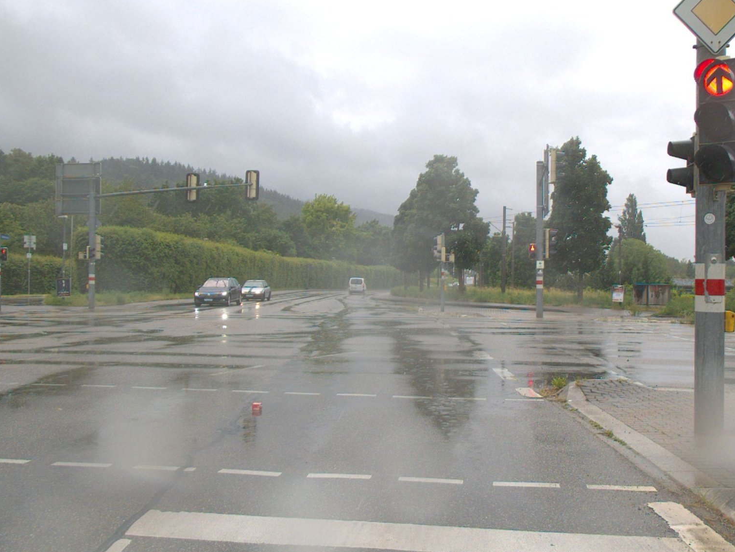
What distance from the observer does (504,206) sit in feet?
210

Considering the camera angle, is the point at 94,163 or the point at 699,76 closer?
the point at 699,76

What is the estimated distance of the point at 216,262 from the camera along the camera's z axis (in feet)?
206

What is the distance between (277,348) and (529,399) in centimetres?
749

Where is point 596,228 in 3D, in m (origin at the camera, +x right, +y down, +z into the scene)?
(13.27, -2.63, 45.01)

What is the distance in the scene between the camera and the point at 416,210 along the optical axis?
53.1 meters

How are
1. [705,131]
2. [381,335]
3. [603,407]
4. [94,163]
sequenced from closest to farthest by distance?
[705,131] < [603,407] < [381,335] < [94,163]

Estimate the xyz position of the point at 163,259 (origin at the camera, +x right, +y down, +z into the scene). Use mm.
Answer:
(-13307, -1037, 51778)

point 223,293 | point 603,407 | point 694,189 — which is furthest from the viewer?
point 223,293

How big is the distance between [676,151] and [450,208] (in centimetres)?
4455

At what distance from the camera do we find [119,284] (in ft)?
160

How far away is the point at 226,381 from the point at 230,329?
10664mm

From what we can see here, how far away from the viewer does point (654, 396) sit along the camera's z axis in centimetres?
985

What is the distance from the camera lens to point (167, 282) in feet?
171

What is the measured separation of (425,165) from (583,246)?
13695 millimetres

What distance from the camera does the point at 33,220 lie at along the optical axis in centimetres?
7971

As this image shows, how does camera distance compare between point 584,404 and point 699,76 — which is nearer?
point 699,76

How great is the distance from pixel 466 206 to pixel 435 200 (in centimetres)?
213

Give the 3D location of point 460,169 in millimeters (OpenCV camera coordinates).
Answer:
(6313, -6838, 53005)

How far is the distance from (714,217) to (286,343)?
29.4 metres

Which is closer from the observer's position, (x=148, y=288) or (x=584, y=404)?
(x=584, y=404)

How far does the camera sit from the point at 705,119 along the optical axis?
7.31m

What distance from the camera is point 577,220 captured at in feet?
148
